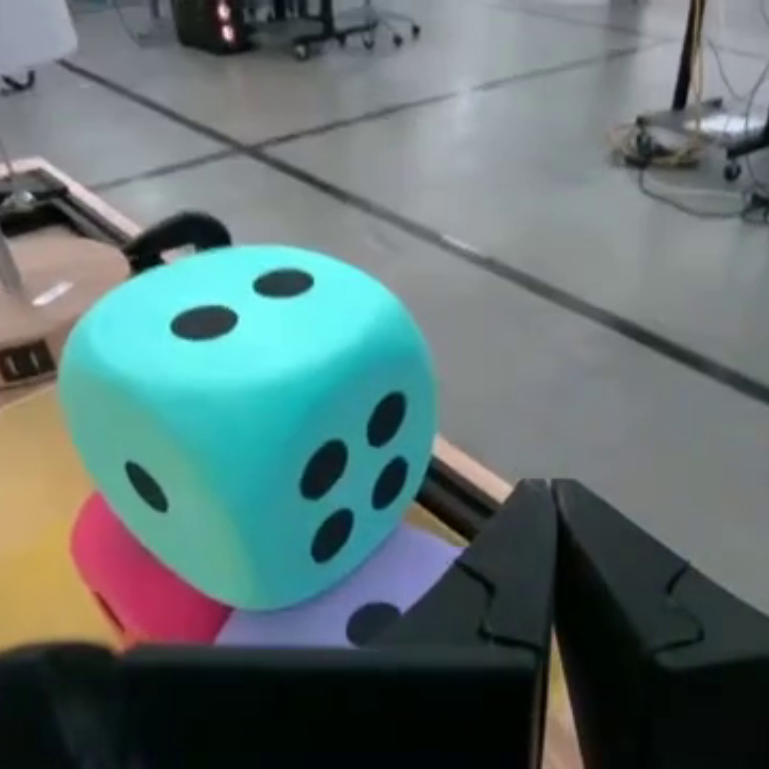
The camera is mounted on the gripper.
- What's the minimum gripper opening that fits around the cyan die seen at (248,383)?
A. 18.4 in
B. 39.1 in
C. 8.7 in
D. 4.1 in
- D.
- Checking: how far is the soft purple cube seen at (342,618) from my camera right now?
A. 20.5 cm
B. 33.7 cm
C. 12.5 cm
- A.
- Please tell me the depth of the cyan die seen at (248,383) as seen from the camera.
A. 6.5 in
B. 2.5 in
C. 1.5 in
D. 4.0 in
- A.
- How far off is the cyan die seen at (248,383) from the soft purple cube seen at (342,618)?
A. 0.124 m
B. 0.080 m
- B.
